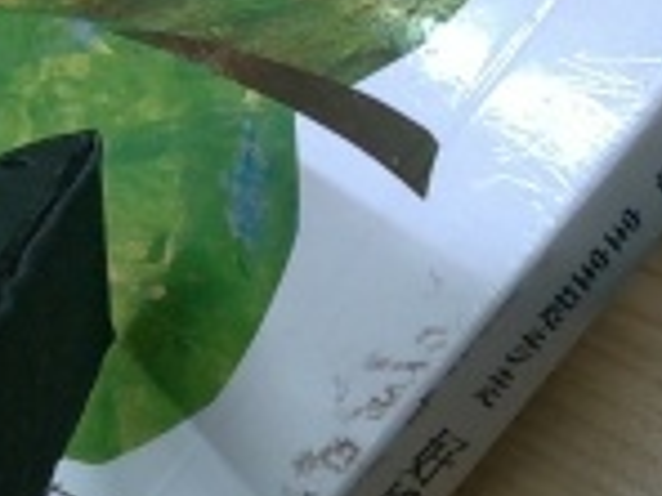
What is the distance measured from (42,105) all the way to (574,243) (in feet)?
0.240

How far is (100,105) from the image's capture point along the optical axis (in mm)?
115

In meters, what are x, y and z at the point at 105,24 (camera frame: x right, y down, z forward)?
(-0.029, -0.029, 0.121)

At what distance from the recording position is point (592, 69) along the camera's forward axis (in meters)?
0.080

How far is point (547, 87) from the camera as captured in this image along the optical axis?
0.082 m

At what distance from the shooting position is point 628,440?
109 mm

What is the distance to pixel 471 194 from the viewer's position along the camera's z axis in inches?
3.26

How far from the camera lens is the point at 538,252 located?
7.9 centimetres

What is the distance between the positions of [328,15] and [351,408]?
39 mm

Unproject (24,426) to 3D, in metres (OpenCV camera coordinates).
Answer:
(-0.023, 0.013, 0.074)

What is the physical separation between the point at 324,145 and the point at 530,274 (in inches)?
0.94

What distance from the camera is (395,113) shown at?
8.9 cm

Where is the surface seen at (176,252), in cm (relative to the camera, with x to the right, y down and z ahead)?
(-1.5, 0.0, 9.8)

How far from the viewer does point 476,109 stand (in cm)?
8.5

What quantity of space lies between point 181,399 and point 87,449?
0.038 feet

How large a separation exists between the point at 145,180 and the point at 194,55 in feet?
0.050

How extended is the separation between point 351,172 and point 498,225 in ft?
0.052

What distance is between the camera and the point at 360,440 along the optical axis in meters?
0.082
